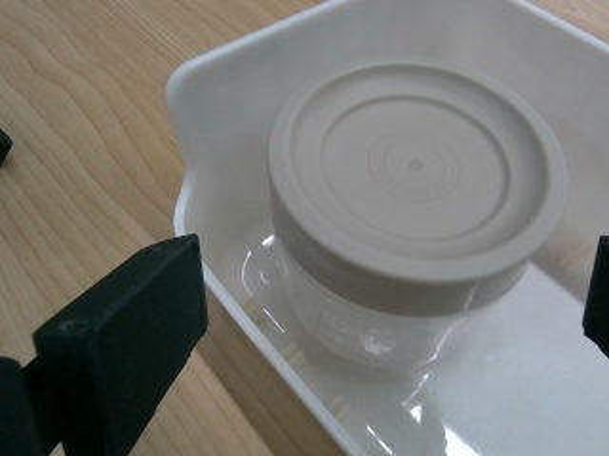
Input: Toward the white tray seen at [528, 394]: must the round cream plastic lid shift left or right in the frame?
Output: Right
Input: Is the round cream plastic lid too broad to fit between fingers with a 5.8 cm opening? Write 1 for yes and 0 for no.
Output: 1
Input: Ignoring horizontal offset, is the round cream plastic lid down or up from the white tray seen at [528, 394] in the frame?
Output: Up
